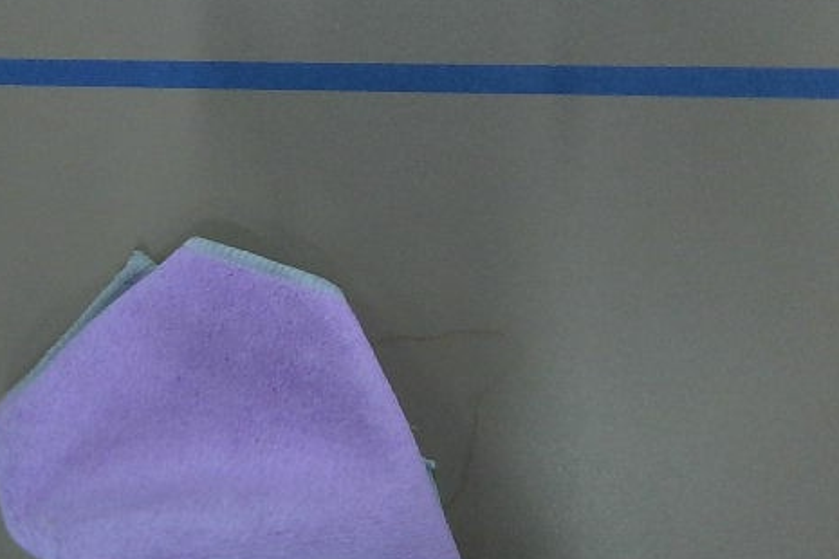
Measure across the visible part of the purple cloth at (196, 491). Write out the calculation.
True span: about 12.3 cm
Opposite edges: (33, 555), (402, 411)
Span in the image = sqrt((402 - 33)^2 + (555 - 411)^2) = 396 px
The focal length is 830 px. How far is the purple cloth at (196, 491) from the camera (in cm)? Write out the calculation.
Distance from the camera = focal length * true span / span in the image = 830 * 12.3 / 396 = 25.8 cm
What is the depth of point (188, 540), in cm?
24.0
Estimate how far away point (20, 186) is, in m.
0.32
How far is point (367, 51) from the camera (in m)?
0.30
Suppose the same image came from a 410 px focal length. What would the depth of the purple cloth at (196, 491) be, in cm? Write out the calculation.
Distance from the camera = focal length * true span / span in the image = 410 * 12.3 / 396 = 12.7 cm
